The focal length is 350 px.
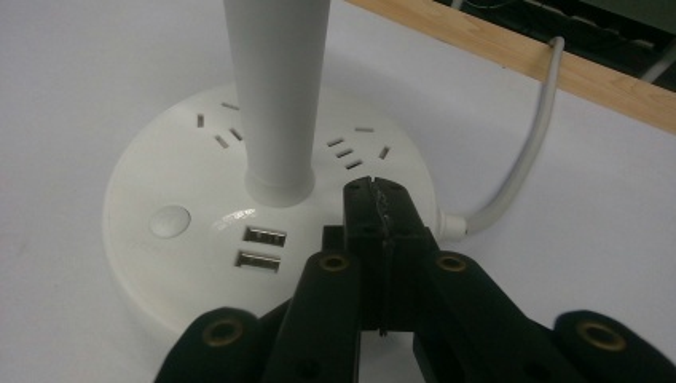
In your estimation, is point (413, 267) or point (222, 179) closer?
point (413, 267)

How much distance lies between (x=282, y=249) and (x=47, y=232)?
3.84 inches

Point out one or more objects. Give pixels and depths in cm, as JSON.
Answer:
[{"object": "round button", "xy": [169, 222], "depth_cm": 10.9}, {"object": "stem", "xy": [275, 96], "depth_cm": 8.4}]

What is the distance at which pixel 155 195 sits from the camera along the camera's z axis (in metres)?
0.114

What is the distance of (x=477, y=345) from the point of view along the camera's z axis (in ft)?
0.169

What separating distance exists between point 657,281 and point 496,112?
0.374ft

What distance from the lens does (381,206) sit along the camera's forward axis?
0.090m

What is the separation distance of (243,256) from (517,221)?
0.419ft

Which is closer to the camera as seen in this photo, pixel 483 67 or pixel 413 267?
pixel 413 267

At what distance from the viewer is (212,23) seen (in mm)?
225

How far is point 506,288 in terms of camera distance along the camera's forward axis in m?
0.143

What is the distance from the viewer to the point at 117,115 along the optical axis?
170mm

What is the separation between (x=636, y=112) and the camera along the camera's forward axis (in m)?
0.262

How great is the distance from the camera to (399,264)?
0.255 ft

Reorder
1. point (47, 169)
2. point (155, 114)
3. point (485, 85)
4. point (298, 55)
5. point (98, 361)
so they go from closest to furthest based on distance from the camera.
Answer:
point (298, 55) < point (98, 361) < point (47, 169) < point (155, 114) < point (485, 85)

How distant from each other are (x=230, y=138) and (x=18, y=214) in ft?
0.294

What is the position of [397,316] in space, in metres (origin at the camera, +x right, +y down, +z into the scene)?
(0.014, 0.028, 0.078)

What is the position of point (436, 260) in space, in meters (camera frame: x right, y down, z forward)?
(0.021, 0.015, 0.073)
